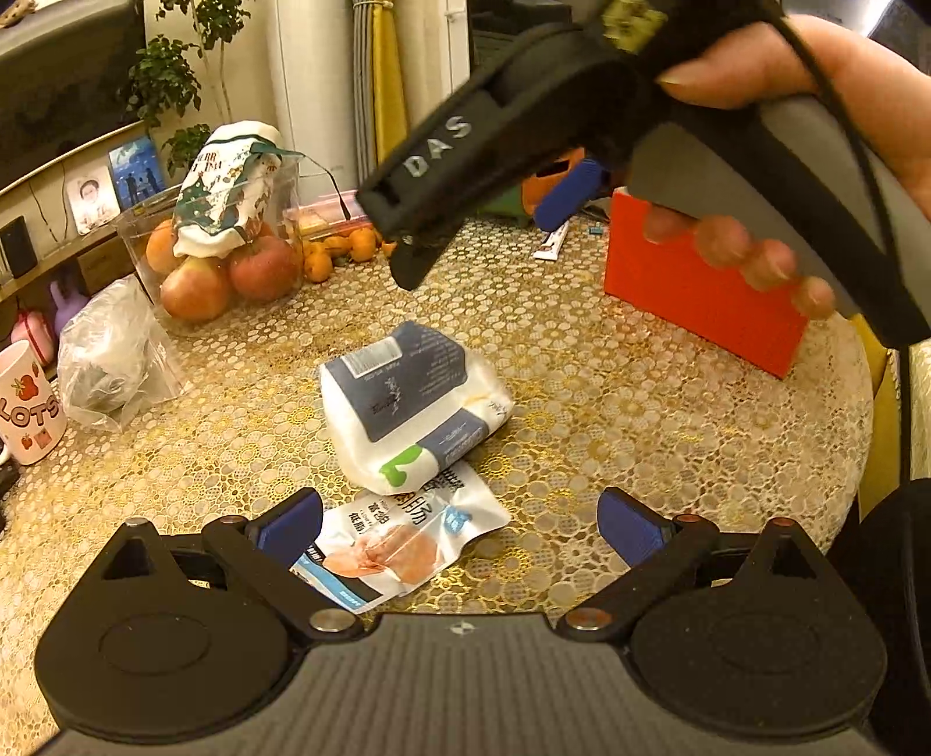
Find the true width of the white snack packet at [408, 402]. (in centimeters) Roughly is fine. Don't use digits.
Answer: eight centimetres
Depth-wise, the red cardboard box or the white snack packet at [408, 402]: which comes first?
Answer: the white snack packet
